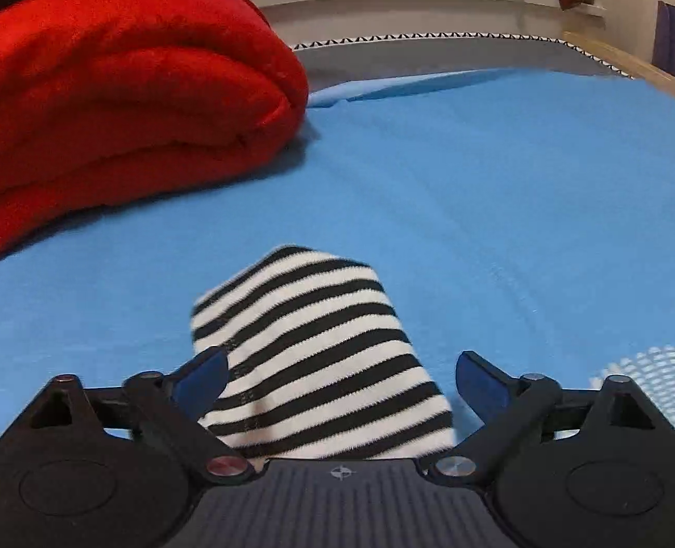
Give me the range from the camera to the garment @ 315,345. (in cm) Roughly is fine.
approx. 17 cm

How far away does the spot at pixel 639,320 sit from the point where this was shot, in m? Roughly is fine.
approx. 0.20 m

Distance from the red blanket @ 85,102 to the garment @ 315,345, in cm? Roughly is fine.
approx. 28 cm

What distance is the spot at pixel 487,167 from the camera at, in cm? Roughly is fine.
approx. 34 cm

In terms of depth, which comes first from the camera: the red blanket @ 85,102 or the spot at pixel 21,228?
the red blanket @ 85,102

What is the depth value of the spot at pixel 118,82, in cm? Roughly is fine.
approx. 25 cm

